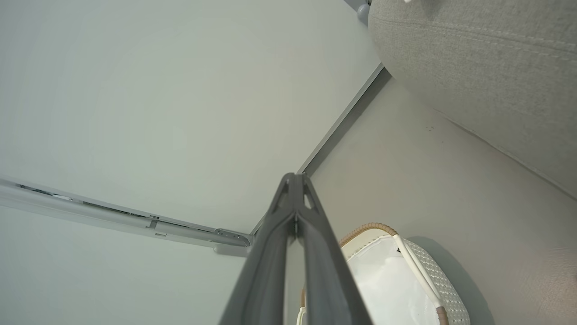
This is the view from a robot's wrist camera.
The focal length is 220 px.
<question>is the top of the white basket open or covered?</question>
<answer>open</answer>
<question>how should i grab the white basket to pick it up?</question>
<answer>grip it by the rim</answer>
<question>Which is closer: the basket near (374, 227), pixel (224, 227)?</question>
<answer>basket near (374, 227)</answer>
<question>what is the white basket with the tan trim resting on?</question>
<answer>the grey floor</answer>
